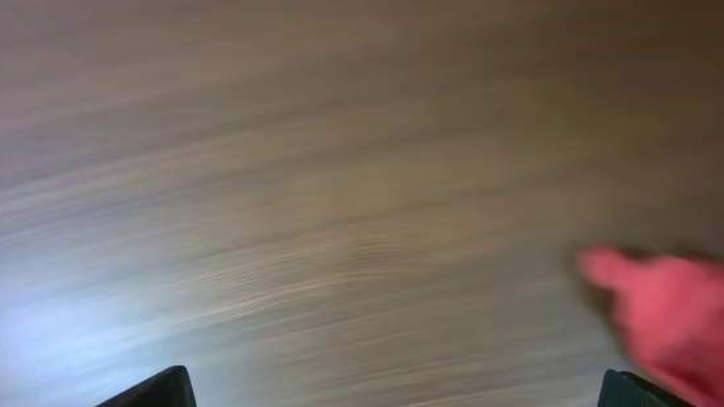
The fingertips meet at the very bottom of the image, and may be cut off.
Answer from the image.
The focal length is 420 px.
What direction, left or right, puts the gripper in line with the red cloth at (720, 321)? right
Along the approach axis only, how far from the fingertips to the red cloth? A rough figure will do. about 17 cm
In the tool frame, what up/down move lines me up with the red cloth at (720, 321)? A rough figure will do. down 11 cm
